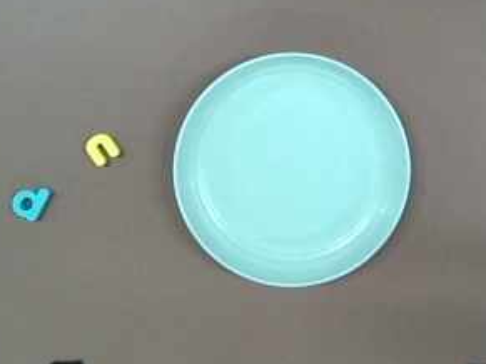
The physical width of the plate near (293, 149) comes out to 198 mm.
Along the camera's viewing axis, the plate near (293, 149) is 561 mm out.
